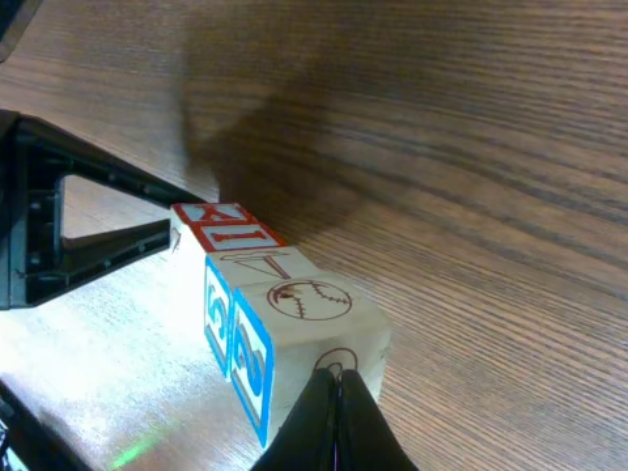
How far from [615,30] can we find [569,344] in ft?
0.30

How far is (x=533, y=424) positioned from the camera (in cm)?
13.9

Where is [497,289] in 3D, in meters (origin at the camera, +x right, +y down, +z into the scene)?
(0.061, 0.018, 0.138)

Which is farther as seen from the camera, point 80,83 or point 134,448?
point 134,448

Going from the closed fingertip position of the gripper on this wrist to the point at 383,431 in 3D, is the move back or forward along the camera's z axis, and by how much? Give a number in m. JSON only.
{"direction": "back", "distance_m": 0.030}

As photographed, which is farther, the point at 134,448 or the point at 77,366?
the point at 77,366

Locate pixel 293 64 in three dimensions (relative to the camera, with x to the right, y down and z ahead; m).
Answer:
(-0.008, -0.067, 0.168)

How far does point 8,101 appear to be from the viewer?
1.058 feet

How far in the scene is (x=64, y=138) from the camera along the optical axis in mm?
164

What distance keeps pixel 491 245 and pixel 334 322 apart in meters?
0.07

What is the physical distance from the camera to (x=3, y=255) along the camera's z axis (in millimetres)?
152

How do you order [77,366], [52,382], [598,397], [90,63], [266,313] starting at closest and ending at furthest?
[266,313] < [598,397] < [90,63] < [77,366] < [52,382]

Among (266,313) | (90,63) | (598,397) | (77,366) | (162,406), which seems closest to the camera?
(266,313)

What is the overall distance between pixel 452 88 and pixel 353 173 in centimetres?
4.6

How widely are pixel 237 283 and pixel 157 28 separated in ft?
0.53

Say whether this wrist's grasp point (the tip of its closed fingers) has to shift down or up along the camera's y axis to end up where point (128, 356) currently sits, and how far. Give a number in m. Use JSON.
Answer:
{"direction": "down", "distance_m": 0.048}

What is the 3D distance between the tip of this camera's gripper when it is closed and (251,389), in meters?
0.02

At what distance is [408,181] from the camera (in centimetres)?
14.9

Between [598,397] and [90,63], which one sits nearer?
[598,397]

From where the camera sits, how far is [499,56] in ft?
0.41

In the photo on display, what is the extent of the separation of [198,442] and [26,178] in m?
0.19

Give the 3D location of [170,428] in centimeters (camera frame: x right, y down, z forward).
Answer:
(-9.3, 12.6, 28.1)

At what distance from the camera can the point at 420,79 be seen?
0.456 feet

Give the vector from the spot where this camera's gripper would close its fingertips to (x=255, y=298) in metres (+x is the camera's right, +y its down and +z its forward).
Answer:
(-0.018, -0.019, 0.010)

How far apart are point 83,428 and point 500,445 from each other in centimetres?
35.3

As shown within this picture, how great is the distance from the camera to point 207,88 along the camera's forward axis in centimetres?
19.8

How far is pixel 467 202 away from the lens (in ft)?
0.45
